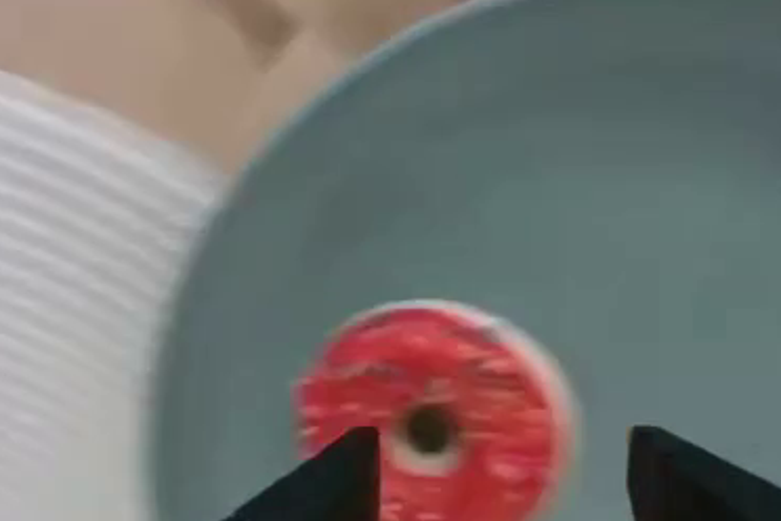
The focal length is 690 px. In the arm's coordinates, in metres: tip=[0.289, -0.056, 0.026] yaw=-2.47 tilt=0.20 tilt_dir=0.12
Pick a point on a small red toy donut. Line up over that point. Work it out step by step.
Small red toy donut: pixel (433, 425)
Going straight down, the gripper lands at: (527, 427)
Gap right in the image ≈ -0.018 m
Gap up in the image ≈ -0.001 m
Image right, in the arm's axes = (cos(yaw), sin(yaw)) = (cos(-2.47), sin(-2.47)) = (-0.783, -0.622)
Image up, in the arm's axes = (-sin(yaw), cos(yaw)) = (0.622, -0.783)
Move = gap right × image right + gap up × image up = -0.018 × (-0.783, -0.622) + (-0.001) × (0.622, -0.783) = (0.013, 0.012) m
Target = tip + move = (0.289, -0.056) + (0.013, 0.012) = (0.302, -0.044) m
Distance to move = √(0.013² + 0.012²) = 0.018 m
Lined up before moving (within 0.02 m)? 0.018 < 0.02, so yes
